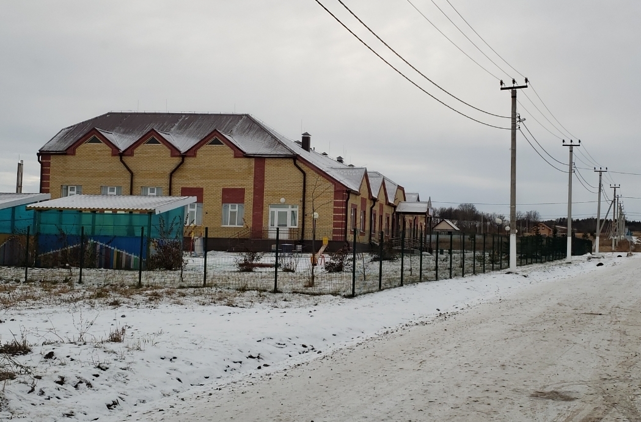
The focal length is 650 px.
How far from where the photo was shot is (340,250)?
23431 millimetres

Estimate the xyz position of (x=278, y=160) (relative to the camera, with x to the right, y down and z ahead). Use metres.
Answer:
(-2.61, -3.19, 40.61)

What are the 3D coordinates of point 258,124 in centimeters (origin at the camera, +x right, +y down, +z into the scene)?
(-432, -602, 4487)

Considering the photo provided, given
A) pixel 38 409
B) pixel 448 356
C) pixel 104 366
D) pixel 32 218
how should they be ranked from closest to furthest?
pixel 38 409
pixel 104 366
pixel 448 356
pixel 32 218

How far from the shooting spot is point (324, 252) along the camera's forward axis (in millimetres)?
33243

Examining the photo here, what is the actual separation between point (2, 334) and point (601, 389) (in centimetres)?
882

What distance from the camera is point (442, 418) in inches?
251

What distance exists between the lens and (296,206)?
40286 millimetres

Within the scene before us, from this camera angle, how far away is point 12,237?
26.3 metres

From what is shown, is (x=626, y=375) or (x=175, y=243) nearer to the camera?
(x=626, y=375)

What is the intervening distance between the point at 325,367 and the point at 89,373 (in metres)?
3.17

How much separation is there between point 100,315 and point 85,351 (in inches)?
168

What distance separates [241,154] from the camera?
134 ft

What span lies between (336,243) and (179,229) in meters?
12.9

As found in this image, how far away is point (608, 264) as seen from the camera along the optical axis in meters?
40.5

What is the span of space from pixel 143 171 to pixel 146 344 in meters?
33.8

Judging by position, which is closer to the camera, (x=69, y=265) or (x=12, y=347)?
(x=12, y=347)

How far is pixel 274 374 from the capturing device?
29.0 ft

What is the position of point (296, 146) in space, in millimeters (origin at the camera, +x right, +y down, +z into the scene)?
(-1754, -4766, 47583)

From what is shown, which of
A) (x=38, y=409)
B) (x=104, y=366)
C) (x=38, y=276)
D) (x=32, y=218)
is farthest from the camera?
(x=32, y=218)

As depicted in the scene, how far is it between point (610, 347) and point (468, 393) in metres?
4.16

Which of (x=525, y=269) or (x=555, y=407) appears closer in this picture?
(x=555, y=407)

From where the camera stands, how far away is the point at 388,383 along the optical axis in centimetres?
800
